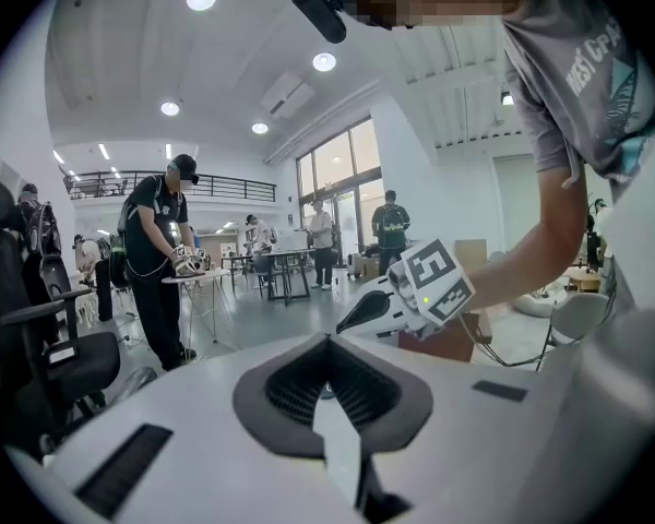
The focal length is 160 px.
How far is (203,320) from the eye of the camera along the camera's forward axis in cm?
178.2

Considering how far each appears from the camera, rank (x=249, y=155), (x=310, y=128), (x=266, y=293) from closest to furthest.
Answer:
(x=266, y=293), (x=310, y=128), (x=249, y=155)

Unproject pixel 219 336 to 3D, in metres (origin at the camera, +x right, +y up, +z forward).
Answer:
(-1.099, -0.773, 1.440)

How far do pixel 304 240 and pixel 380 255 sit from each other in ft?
4.871

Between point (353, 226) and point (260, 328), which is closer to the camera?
point (260, 328)

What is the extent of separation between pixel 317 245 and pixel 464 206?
2868mm

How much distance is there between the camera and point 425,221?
3023 mm

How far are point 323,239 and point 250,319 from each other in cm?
164.3

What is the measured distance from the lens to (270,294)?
242.7cm

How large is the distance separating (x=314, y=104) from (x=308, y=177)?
2.415m

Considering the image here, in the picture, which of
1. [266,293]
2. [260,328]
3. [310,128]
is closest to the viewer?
[260,328]

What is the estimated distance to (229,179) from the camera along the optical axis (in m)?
4.773

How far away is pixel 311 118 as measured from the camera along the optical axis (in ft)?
12.786

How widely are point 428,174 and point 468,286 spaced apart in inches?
147.30

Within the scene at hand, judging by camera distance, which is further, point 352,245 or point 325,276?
point 352,245

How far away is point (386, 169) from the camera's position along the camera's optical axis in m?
3.374

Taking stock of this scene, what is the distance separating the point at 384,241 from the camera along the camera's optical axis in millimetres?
2765

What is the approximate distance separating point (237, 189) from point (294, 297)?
4.739m

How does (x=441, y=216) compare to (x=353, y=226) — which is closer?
(x=441, y=216)

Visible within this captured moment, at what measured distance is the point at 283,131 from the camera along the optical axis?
15.068 feet

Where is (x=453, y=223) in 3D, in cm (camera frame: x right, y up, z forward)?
(241.6, 73.3, 266.5)

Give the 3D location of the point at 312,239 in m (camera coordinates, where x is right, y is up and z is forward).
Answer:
(-0.254, 0.386, 2.811)

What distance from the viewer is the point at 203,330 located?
1.546 metres
